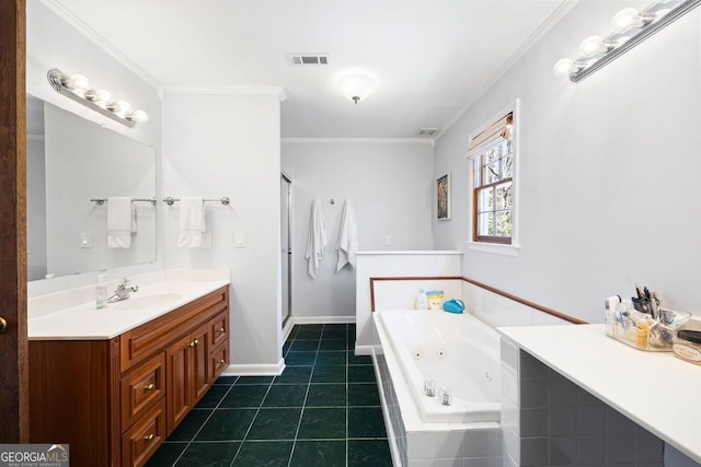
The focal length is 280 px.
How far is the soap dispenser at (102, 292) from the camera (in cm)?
161.4
